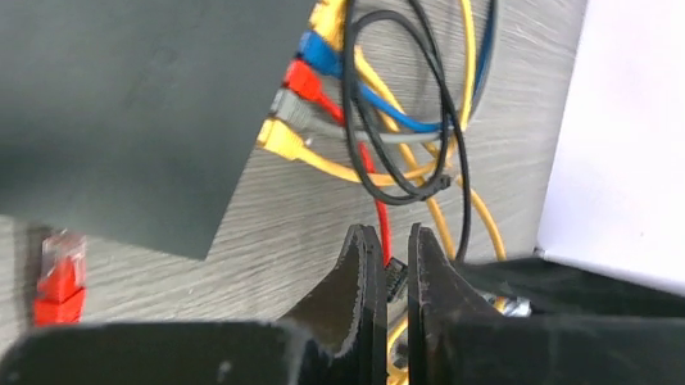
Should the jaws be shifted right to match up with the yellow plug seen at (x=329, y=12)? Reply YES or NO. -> NO
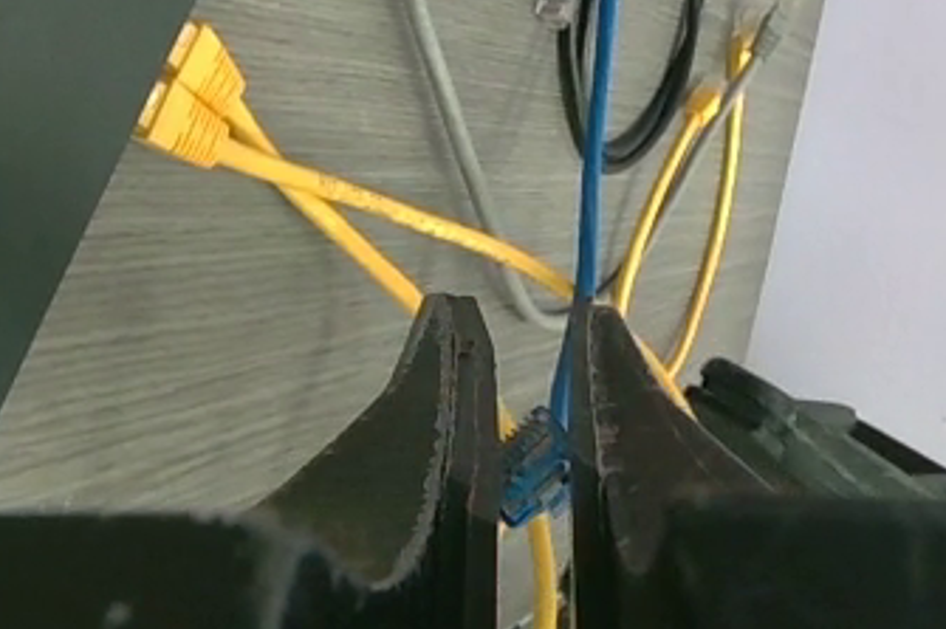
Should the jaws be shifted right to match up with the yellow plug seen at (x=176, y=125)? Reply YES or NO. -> NO
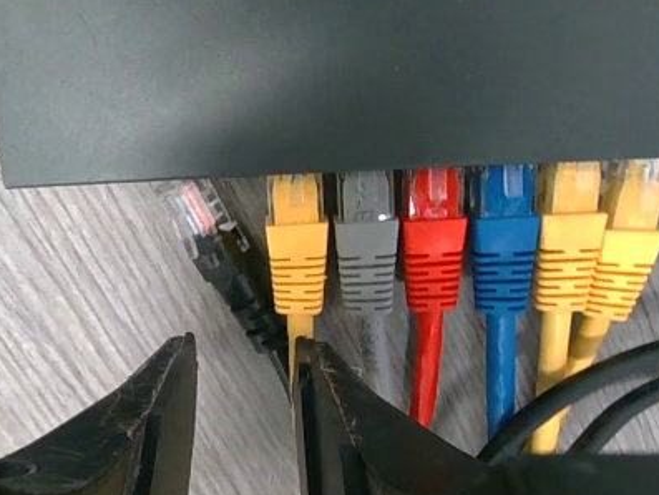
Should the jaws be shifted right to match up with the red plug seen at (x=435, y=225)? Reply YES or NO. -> YES
